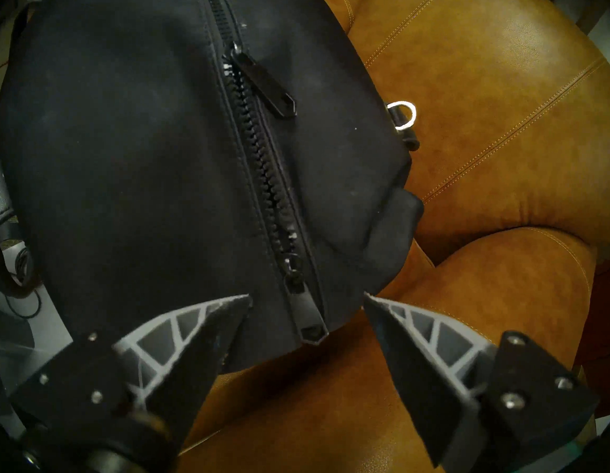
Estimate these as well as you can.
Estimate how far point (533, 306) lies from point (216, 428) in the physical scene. A string stretched from point (216, 428) to point (533, 306) would measure 397mm.
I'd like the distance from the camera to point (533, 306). The camera is separated from point (533, 306) by 270mm.
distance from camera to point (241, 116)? The depth at point (241, 116) is 110mm.
